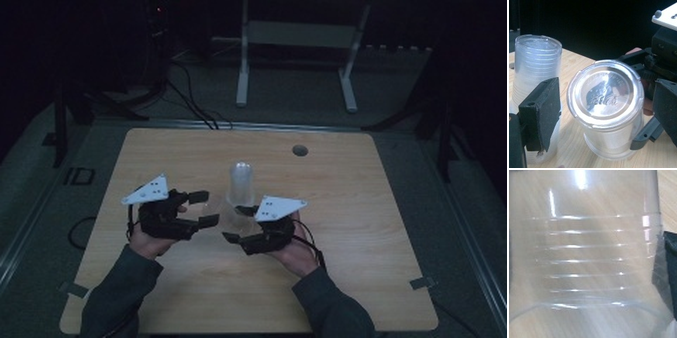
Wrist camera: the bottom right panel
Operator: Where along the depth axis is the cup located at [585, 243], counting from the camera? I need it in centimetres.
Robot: approximately 8.6 centimetres
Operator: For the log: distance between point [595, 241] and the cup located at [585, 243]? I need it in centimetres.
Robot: approximately 0.3 centimetres
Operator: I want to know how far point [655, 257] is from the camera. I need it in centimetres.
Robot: approximately 9.5 centimetres
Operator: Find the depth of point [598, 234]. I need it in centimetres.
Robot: approximately 8.7 centimetres
